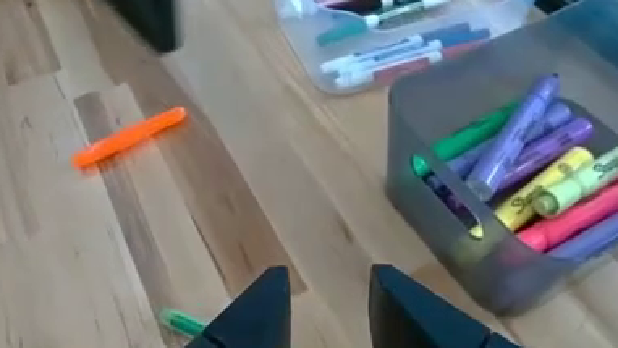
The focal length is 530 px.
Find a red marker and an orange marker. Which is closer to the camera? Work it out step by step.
Red marker: at (550, 233), depth ≈ 30.9 cm
Orange marker: at (143, 130), depth ≈ 38.6 cm
Depths: 30.9 < 38.6
Closer to the camera: red marker
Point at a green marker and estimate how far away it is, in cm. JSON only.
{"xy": [183, 324], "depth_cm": 29.4}
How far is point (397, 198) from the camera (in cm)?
33.9
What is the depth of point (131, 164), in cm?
37.2
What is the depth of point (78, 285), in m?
0.316
